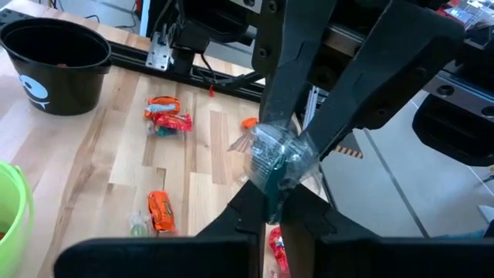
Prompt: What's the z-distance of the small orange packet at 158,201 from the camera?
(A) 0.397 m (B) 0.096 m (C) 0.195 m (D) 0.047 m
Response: A

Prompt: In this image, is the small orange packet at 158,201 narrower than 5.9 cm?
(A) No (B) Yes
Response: B

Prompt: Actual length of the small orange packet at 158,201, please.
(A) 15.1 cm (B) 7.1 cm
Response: B

